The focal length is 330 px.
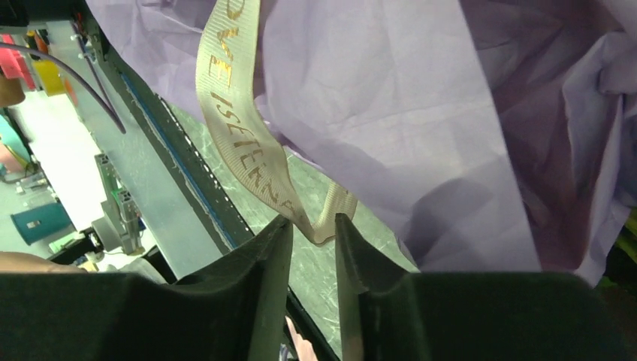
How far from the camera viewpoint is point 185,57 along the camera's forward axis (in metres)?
0.143

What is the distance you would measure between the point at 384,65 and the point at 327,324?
0.949 ft

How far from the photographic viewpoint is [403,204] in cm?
7.4

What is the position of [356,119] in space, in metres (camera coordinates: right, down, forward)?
(0.007, -0.013, 0.071)

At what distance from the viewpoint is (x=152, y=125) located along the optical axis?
43.3 centimetres

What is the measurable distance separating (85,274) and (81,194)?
3023mm

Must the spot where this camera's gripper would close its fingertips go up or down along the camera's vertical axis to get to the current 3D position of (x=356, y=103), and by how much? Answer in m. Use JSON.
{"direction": "up", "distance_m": 0.035}

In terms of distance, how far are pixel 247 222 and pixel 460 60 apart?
1.025 ft

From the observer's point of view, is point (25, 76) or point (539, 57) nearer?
point (539, 57)

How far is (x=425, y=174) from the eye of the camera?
0.224 ft

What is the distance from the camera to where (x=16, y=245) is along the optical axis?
2213 millimetres

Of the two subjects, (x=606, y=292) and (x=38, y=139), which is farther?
(x=38, y=139)

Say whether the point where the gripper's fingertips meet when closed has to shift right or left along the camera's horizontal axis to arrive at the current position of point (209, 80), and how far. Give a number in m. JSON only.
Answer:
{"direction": "left", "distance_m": 0.032}

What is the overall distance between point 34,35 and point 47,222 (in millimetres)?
1982

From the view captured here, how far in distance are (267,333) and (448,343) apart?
7.1 cm

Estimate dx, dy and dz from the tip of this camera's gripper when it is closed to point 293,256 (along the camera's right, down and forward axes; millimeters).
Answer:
(-23, 53, 151)

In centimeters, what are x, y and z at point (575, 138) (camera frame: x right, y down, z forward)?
(5.8, -0.9, 7.4)

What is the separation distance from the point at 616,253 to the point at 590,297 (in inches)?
2.89

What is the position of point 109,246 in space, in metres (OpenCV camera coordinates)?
(-0.664, 0.208, 0.997)

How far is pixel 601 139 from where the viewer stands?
74 mm

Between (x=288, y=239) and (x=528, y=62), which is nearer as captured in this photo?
(x=528, y=62)

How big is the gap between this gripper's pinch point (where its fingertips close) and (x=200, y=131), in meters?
0.239

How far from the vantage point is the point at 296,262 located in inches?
11.86

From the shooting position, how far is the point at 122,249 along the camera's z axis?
103.9 cm

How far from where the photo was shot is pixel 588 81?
7.1 cm

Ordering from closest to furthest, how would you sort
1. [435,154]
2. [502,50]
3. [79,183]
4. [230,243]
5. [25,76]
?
[435,154], [502,50], [230,243], [25,76], [79,183]

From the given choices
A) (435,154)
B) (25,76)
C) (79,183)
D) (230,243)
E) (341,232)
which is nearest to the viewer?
(435,154)
